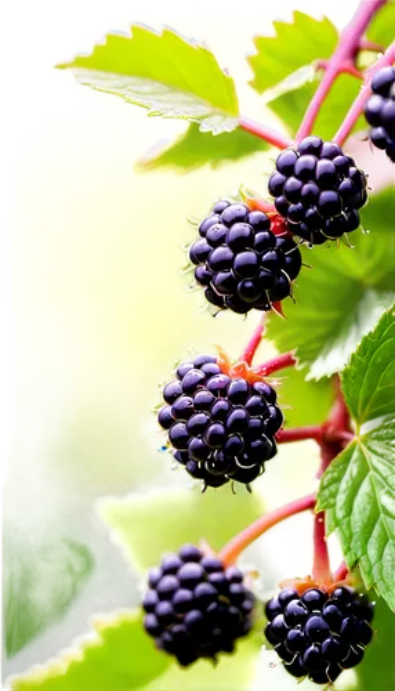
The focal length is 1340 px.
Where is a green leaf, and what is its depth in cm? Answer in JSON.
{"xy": [159, 75], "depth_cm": 24.0}
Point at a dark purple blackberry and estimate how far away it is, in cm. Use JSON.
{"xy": [218, 423], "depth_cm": 21.2}
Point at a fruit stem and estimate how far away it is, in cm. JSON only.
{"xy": [264, 528], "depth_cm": 24.0}
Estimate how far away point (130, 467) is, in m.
0.290
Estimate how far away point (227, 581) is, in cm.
24.0
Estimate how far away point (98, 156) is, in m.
0.294
